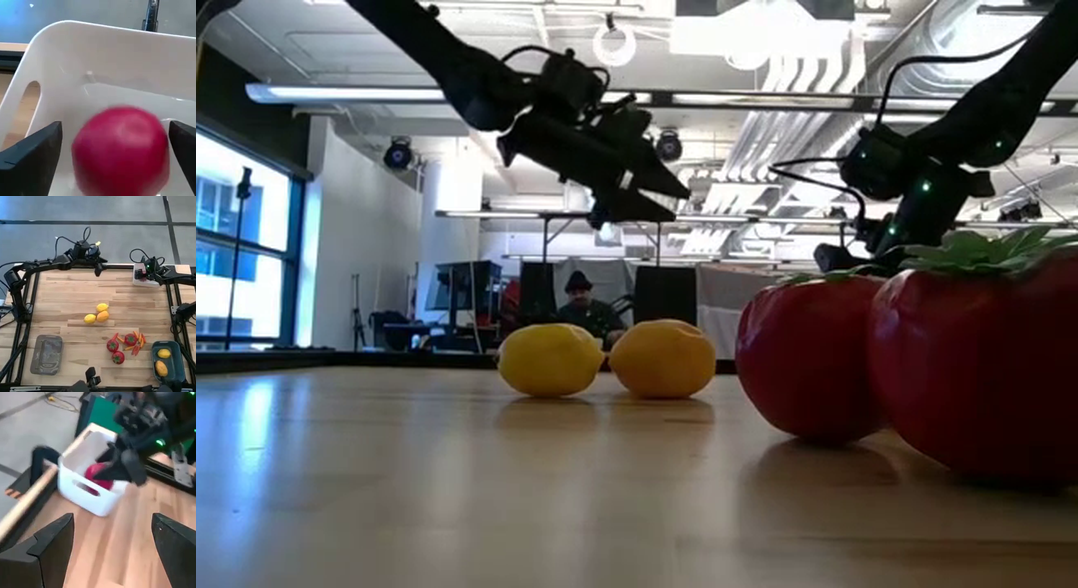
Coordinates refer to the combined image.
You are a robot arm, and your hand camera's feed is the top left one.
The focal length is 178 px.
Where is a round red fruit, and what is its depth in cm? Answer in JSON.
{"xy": [121, 149], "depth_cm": 9.5}
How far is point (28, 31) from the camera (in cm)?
134.9
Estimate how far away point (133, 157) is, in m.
0.094
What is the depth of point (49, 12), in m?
1.403
